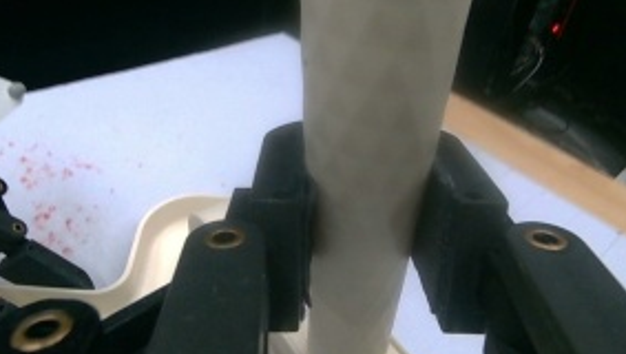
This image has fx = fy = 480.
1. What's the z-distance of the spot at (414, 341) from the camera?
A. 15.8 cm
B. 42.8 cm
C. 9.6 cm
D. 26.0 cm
D.
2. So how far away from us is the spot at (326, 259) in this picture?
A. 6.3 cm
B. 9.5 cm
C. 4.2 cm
B.
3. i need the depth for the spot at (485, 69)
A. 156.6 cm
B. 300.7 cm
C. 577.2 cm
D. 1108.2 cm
A.
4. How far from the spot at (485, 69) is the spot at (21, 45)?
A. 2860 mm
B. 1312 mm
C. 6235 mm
B.
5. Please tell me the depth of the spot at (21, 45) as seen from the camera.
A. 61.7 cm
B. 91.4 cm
B.
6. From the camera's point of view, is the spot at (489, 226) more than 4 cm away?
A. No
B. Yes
B.
